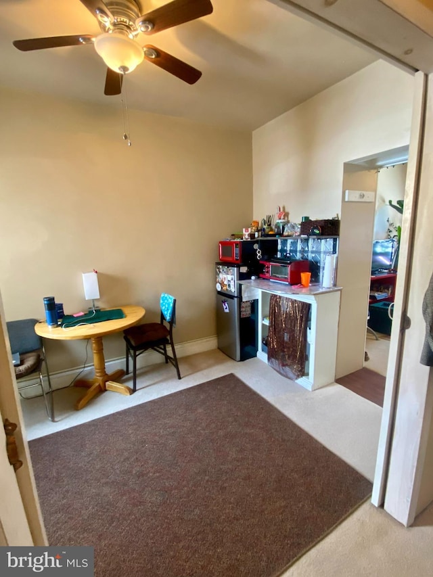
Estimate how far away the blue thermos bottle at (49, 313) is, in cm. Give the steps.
Opposite edges: (48, 296), (52, 326)
True span: about 26.2 cm
Span in the image = sqrt((52 - 48)^2 + (326 - 296)^2) = 30 px
Focal length: about 260 px
Depth = focal length * true span / span in the image = 260 * 26.2 / 30 = 227.1 cm
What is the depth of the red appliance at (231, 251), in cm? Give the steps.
Opposite edges: (218, 251), (248, 251)
True span: about 34.6 cm
Span in the image = 248 - 218 = 30 px
Depth = focal length * true span / span in the image = 260 * 34.6 / 30 = 299.9 cm
